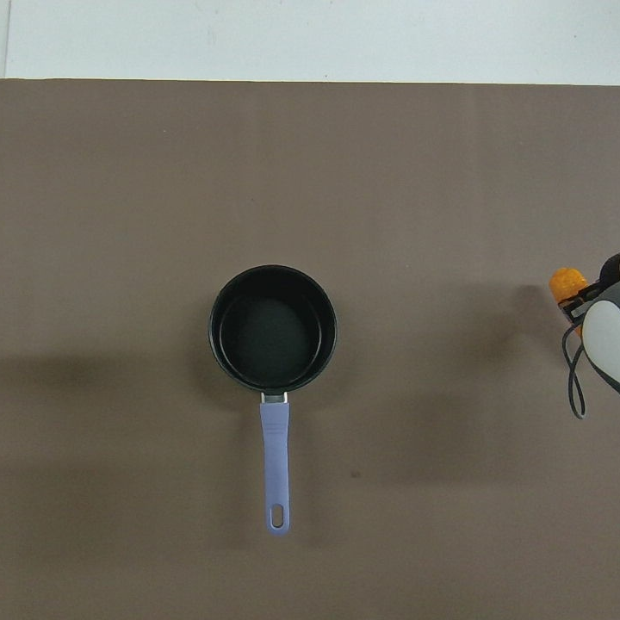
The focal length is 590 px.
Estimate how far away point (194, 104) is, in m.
0.926
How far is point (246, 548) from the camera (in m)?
0.831
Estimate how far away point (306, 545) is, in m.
0.838
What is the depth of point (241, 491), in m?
0.847
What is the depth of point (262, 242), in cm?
89.4
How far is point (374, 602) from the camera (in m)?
0.825
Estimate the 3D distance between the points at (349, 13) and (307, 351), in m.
0.556
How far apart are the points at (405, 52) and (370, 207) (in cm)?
26.9
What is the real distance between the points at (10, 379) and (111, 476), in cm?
20.4
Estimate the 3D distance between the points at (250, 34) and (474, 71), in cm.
36.4
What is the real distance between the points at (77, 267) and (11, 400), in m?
0.217
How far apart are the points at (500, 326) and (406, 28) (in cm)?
50.0
